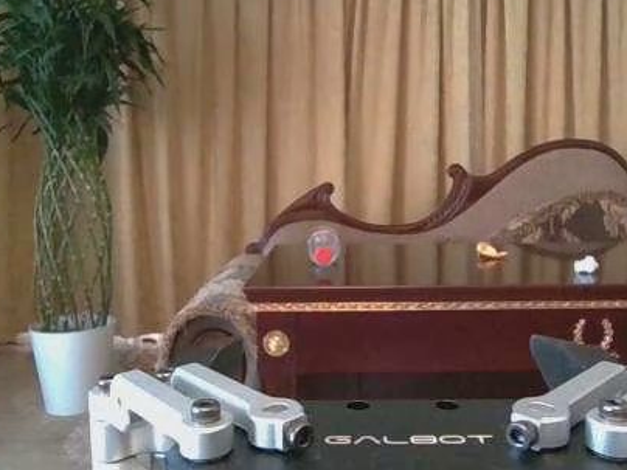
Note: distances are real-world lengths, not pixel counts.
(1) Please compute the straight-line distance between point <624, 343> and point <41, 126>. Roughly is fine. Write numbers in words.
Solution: seven feet
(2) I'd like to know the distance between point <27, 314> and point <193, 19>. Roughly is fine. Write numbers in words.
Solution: six feet
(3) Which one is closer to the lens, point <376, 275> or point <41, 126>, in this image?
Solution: point <376, 275>
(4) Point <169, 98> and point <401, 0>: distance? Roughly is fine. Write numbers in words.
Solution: four feet
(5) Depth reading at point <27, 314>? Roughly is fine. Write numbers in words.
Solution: eleven feet
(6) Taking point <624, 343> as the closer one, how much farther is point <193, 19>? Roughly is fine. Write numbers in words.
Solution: seven feet
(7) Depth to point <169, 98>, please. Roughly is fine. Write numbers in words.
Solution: ten feet
